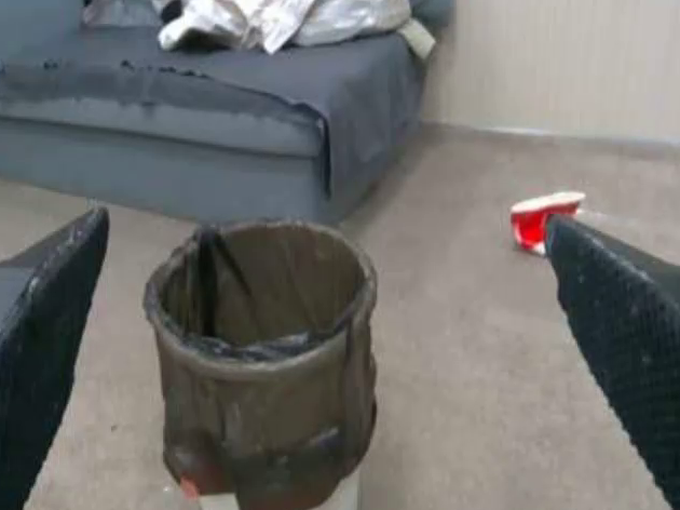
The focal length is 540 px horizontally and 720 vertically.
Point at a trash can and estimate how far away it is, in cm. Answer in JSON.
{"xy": [257, 307], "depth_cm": 72.0}
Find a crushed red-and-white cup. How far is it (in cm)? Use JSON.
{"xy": [531, 215], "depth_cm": 107.3}
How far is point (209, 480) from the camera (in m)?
0.537
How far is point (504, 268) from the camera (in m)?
1.071
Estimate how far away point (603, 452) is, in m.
0.709
